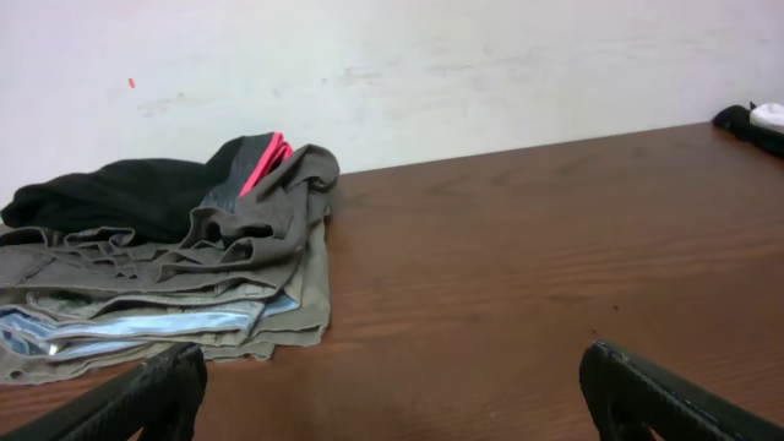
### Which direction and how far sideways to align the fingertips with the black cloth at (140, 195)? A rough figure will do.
left: 26 cm

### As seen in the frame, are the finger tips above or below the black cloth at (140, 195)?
below

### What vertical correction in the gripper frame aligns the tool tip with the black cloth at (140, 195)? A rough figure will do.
down: 8 cm

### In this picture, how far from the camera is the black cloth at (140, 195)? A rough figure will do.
~40 cm

